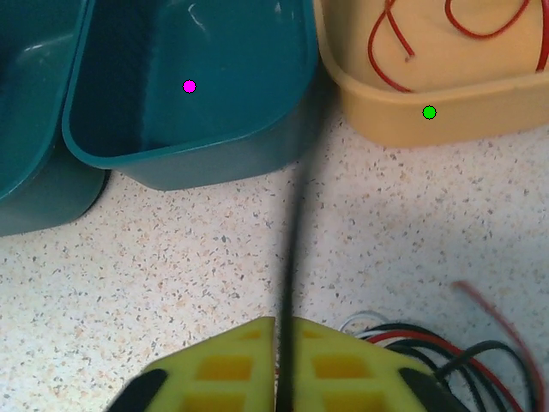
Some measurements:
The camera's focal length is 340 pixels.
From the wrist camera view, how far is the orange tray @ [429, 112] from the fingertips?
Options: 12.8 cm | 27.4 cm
12.8 cm
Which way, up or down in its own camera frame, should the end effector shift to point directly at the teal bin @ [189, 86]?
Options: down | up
up
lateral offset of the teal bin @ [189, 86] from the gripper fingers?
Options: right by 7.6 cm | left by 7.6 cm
left by 7.6 cm
